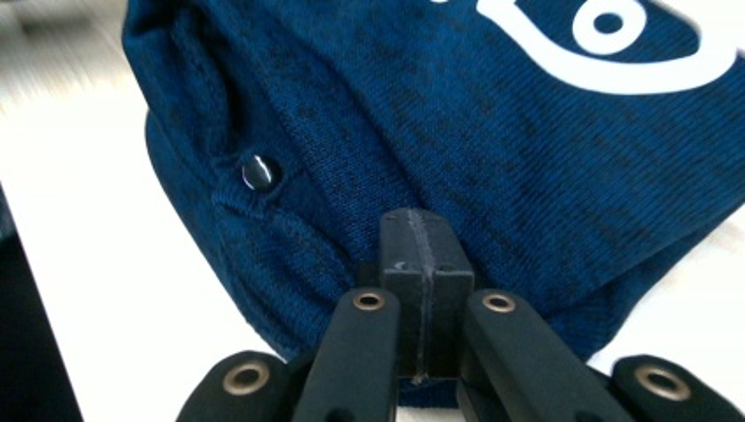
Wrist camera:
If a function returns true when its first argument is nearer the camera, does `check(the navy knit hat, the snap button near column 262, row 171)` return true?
Yes.
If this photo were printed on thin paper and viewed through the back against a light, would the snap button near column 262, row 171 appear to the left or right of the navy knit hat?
Right.
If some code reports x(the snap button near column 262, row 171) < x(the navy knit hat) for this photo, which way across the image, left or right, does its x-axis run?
Right.
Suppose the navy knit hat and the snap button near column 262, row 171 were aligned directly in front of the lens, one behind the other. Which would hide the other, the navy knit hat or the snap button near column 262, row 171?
The navy knit hat.
